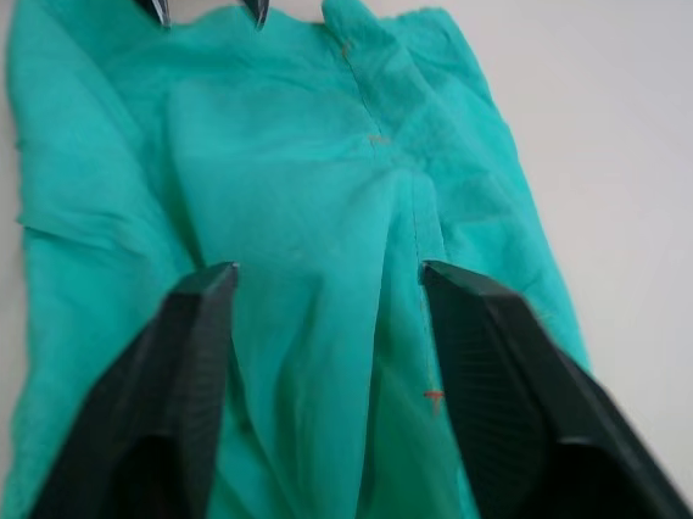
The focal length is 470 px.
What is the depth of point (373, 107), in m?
0.225
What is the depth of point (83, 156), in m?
0.161
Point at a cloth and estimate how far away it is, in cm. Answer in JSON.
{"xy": [334, 154], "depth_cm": 18.9}
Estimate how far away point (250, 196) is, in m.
0.147
